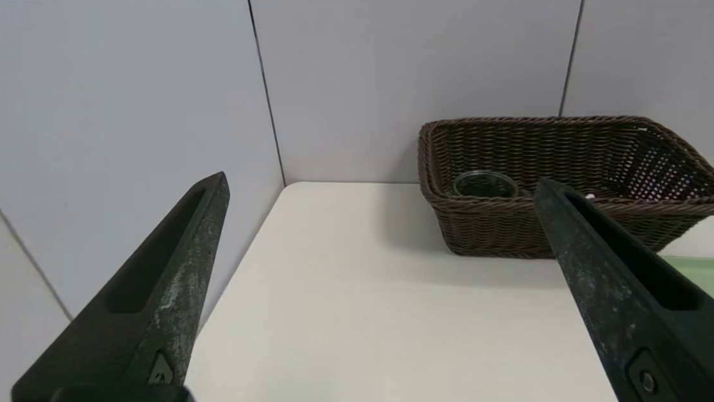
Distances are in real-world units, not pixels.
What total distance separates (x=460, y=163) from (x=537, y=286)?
0.664 ft

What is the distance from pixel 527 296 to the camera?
429 millimetres

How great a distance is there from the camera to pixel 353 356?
386 millimetres

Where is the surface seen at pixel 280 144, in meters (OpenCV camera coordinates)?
(-0.120, -0.088, 0.644)

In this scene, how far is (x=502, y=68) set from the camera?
1.719ft

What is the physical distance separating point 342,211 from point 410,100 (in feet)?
0.593

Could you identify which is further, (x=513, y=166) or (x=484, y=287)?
(x=513, y=166)

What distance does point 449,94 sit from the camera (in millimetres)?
554

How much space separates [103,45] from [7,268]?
0.167 m

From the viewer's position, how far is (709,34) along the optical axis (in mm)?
468

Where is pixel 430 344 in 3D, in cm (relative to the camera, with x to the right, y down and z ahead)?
(7.0, 13.5, 39.1)

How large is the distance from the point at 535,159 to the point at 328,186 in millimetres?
302

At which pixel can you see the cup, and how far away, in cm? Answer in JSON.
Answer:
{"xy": [484, 185], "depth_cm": 52.3}

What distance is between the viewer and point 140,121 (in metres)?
0.339

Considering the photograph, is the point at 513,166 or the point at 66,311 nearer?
the point at 66,311

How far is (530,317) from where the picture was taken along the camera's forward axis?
0.407 m

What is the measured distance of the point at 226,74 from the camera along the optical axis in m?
0.479
